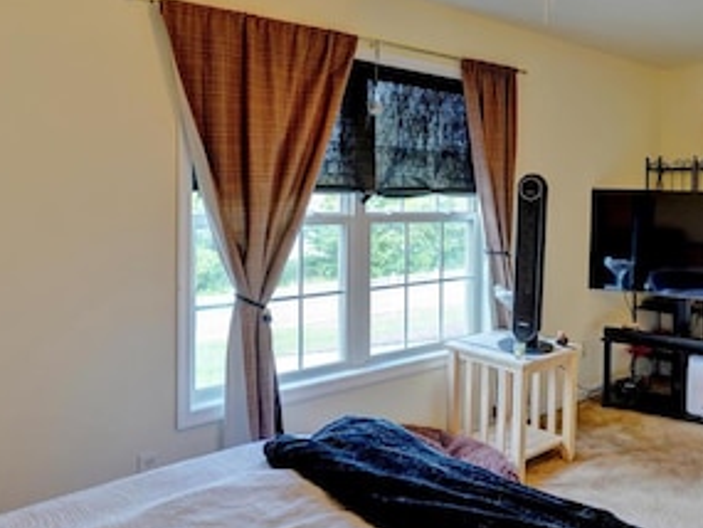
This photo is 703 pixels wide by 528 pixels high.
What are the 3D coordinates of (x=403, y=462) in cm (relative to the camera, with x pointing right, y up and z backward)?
(16, -53, -187)

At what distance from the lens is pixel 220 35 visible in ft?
8.73

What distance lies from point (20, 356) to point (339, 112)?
157 centimetres

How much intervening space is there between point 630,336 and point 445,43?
2.24m

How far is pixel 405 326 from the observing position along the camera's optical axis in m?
3.57

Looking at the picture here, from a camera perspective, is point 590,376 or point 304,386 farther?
point 590,376

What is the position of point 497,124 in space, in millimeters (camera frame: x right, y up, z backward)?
(840, 797, -3635)

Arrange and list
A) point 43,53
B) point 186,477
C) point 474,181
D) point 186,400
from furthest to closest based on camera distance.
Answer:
point 474,181, point 186,400, point 43,53, point 186,477

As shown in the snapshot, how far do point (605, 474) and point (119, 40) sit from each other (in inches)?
115

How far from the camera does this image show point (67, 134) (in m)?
2.49

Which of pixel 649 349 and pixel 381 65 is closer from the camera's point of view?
pixel 381 65

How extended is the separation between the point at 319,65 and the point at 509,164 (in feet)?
4.51

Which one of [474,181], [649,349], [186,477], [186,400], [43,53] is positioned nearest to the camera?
[186,477]

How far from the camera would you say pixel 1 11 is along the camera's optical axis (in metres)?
2.33

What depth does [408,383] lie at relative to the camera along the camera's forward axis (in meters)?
3.55

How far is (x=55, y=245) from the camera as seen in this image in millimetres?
2510

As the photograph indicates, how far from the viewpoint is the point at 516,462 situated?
3.18 metres

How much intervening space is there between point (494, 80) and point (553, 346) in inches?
59.0

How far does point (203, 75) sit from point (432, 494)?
1802 millimetres

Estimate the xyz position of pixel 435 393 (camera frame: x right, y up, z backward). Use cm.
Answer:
(48, -69, -367)

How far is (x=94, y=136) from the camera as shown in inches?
100

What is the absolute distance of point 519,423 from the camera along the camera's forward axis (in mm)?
3175
